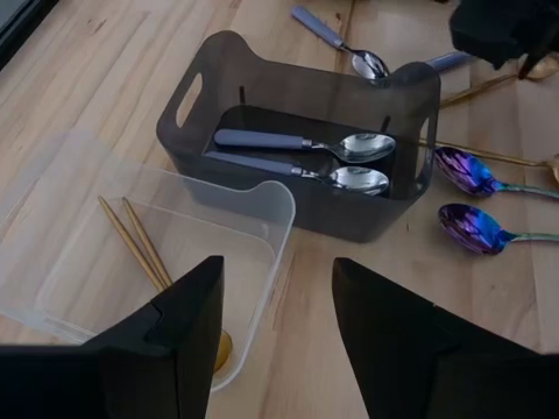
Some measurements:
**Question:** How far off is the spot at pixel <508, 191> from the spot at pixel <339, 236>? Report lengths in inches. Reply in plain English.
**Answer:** The estimated distance from the spot at pixel <508, 191> to the spot at pixel <339, 236> is 6.2 inches.

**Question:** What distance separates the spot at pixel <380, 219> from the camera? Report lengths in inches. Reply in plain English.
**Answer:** Judging by eye, the spot at pixel <380, 219> is 10.5 inches from the camera.

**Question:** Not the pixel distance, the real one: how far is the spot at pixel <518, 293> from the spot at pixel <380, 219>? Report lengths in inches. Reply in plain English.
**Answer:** The distance separating the spot at pixel <518, 293> and the spot at pixel <380, 219> is roughly 5.0 inches.

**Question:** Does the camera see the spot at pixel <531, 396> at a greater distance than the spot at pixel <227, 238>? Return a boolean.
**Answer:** False

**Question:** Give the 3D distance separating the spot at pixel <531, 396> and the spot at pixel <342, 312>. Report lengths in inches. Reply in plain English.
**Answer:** The Euclidean distance from the spot at pixel <531, 396> to the spot at pixel <342, 312> measures 2.2 inches.

